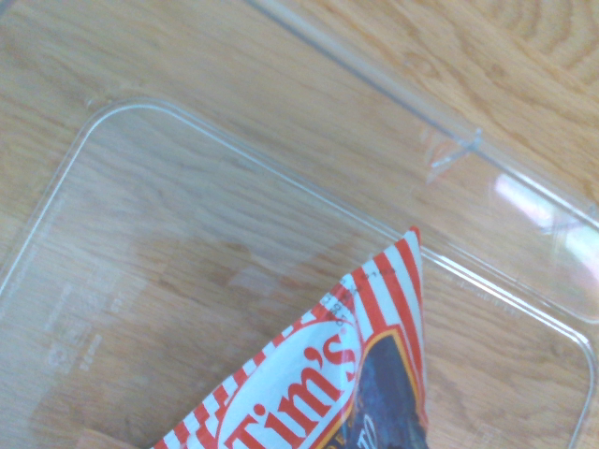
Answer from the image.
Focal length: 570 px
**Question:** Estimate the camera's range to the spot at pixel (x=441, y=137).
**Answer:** Approximately 8.8 in

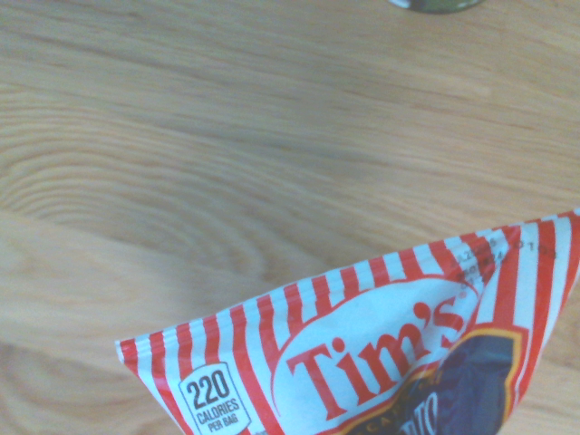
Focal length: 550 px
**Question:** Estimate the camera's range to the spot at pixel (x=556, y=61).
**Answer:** Approximately 9.2 in

